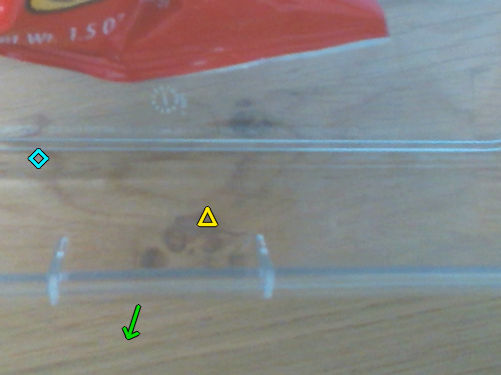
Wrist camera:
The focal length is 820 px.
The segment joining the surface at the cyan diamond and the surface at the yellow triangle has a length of 0.05 m.
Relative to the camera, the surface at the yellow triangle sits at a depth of 0.23 m.
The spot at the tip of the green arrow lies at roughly 0.24 m from the camera.
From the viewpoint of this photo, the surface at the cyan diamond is 0.23 m away.
